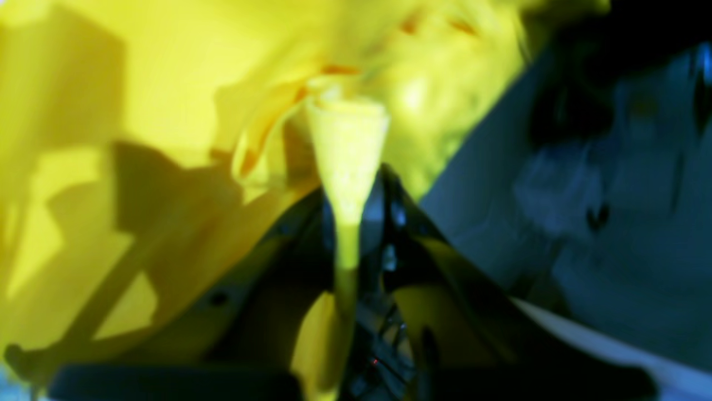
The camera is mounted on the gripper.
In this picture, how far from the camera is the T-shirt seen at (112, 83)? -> 10.8cm or so.
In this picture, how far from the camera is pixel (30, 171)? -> 10.0cm or so.
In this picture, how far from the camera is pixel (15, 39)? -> 9.3cm or so.
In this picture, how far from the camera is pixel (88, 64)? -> 10.4cm or so.
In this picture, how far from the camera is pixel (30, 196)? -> 10.2cm or so.
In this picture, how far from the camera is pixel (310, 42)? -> 14.6cm or so.
